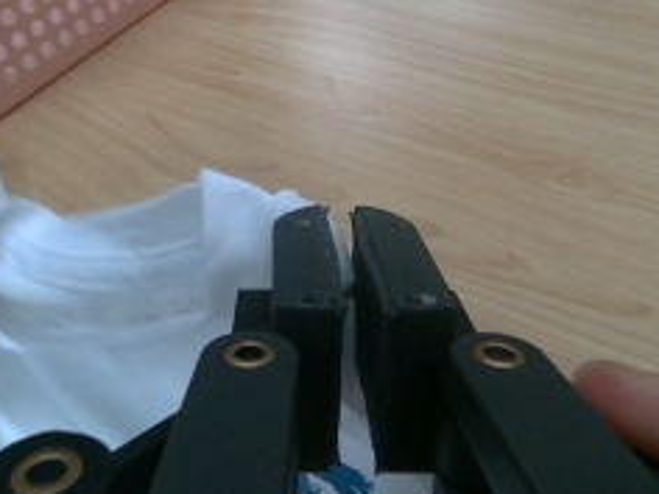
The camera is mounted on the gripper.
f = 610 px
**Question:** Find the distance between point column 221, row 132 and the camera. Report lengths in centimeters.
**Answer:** 34

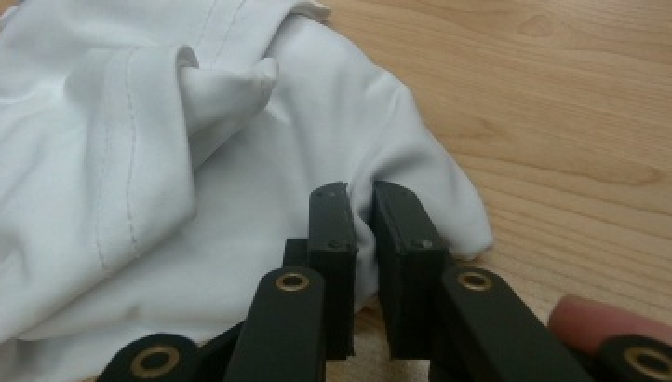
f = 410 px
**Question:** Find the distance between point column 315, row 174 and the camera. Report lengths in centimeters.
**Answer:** 10

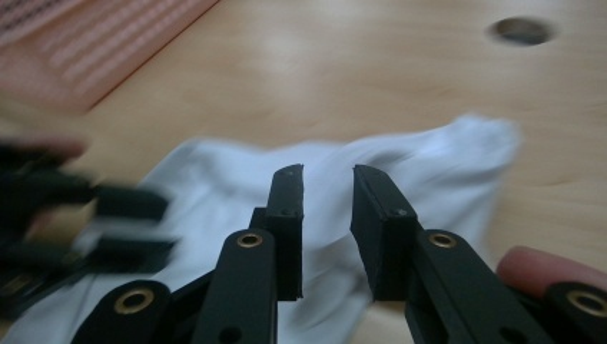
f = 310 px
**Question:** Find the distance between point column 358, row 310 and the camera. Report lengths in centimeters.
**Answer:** 16

